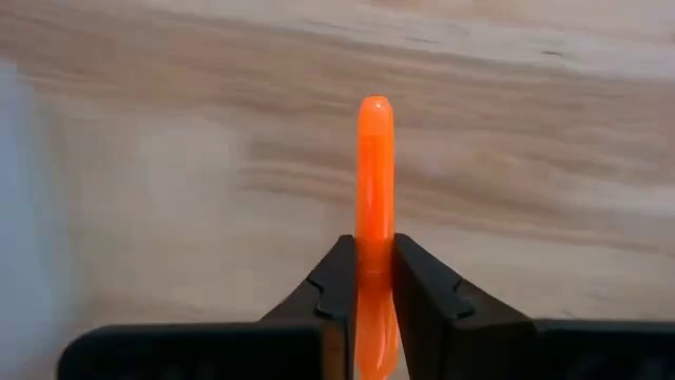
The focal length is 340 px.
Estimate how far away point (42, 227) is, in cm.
12.9
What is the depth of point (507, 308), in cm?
6.2
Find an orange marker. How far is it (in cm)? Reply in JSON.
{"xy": [375, 312], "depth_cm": 9.9}
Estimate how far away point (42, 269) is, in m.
0.131
